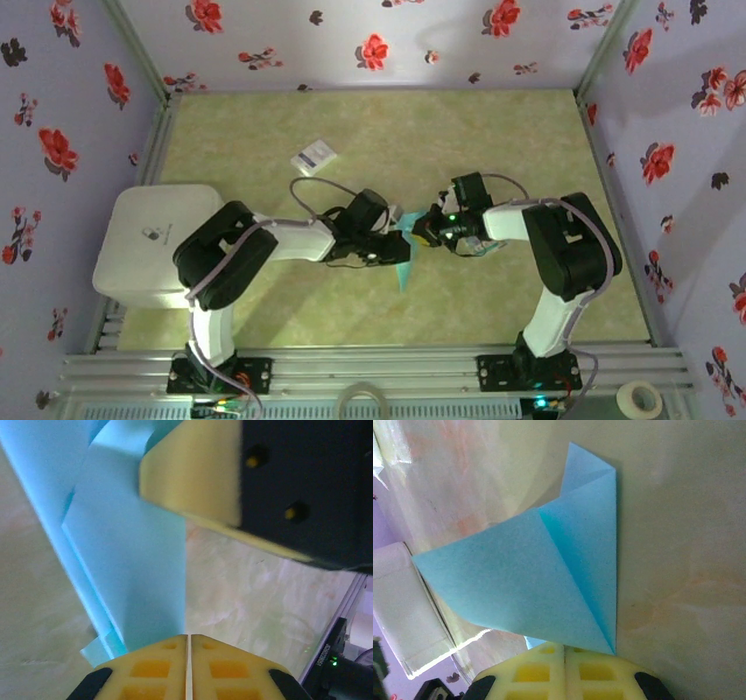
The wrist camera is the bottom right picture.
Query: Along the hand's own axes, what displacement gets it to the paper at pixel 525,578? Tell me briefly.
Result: That's 13 mm left, 38 mm up and 8 mm back.
